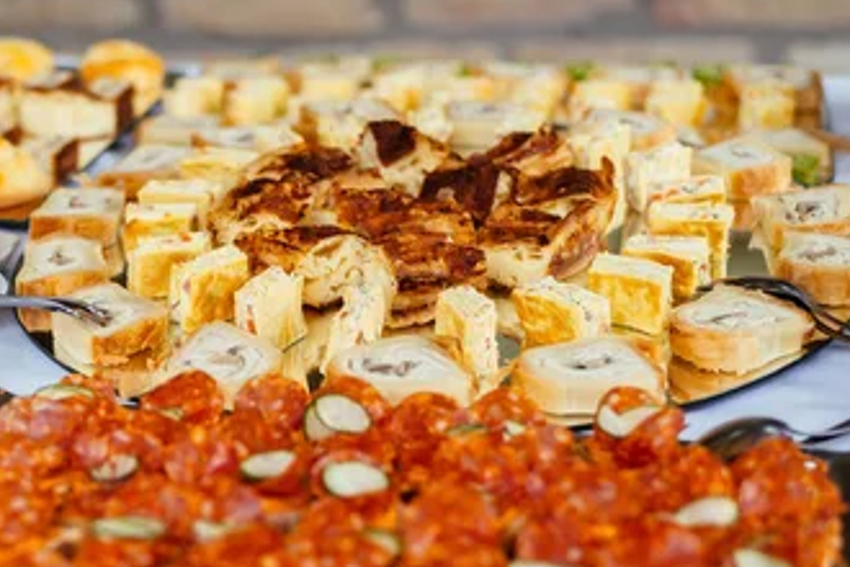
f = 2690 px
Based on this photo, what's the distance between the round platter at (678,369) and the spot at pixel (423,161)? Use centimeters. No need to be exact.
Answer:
27
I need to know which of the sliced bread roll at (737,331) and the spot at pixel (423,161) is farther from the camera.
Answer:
spot at pixel (423,161)
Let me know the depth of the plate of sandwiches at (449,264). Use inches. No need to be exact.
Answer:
54
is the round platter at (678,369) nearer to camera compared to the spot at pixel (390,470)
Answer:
No
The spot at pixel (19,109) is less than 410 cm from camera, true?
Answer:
Yes
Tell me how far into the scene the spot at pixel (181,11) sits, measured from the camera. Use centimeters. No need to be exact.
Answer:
248
